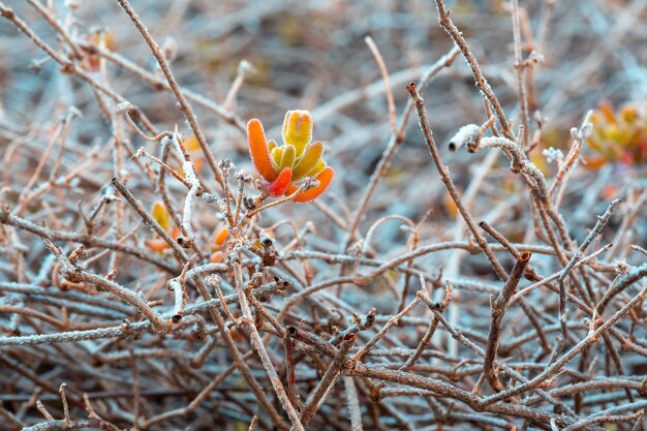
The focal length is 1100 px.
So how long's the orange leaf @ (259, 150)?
1.9 centimetres
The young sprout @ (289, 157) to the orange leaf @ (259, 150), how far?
1.0 centimetres
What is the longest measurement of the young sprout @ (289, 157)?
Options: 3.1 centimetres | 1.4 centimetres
3.1 centimetres
